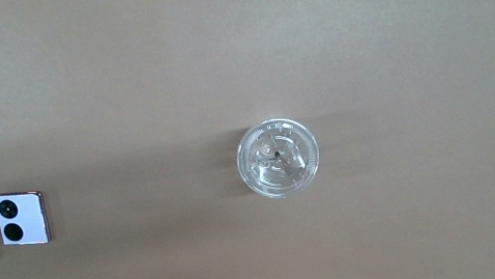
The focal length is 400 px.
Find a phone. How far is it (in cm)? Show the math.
Pixel: (23, 218)
Opposite edges: (17, 193), (27, 244)
Size in pixels = √((27 - 17)² + (244 - 193)²) = 52 px
Actual size ≈ 8.6 cm
Distance from the camera = focal length · actual size / size in pixels = 400 · 8.6 / 52 = 66.2 cm
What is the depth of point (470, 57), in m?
0.577
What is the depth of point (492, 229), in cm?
64.5
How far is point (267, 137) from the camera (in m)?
0.482
